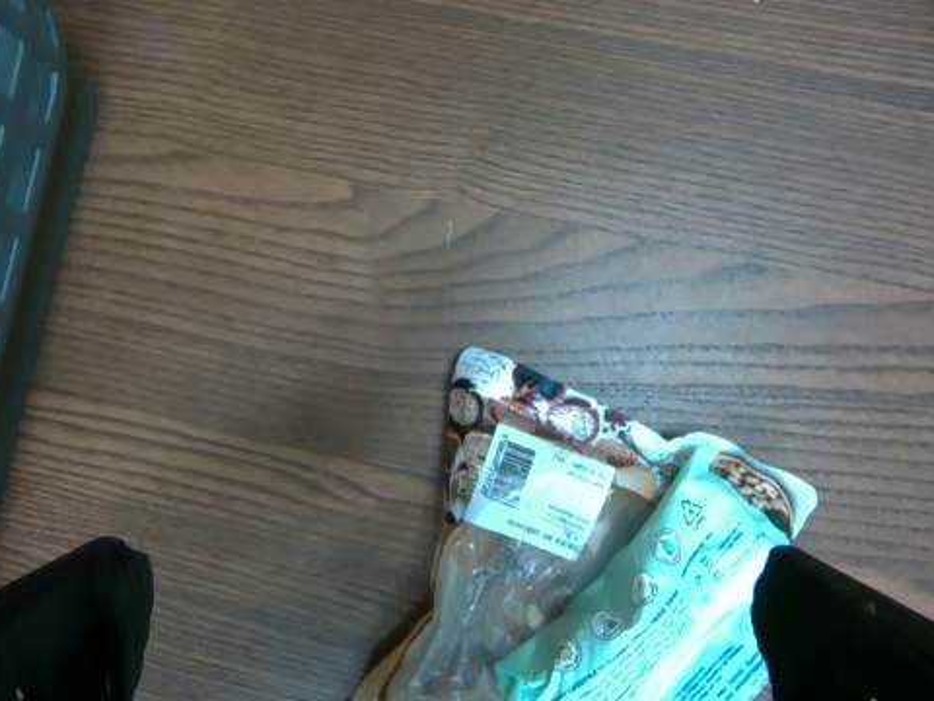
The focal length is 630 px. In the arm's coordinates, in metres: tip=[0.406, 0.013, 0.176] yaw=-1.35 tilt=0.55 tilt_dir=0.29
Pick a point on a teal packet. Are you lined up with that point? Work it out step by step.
Teal packet: pixel (650, 639)
Spot straight below the gripper: (457, 476)
Gap right in the picture: about 0.069 m
Gap up in the picture: about -0.053 m
Picture right, in the arm's axes = (cos(yaw), sin(yaw)) = (cos(-1.35), sin(-1.35)) = (0.219, -0.976)
Picture up, in the arm's axes = (-sin(yaw), cos(yaw)) = (0.976, 0.219)
Move = gap right * picture right + gap up * picture up = 0.069 * (0.219, -0.976) + (-0.053) * (0.976, 0.219) = (-0.037, -0.079) m
New position = tip + move = (0.406, 0.013) + (-0.037, -0.079) = (0.369, -0.066) m
Length of the move = sqrt((-0.037)^2 + (-0.079)^2) = 0.087 m
Lined up (within 0.02 m)? 0.087 >= 0.02, so no
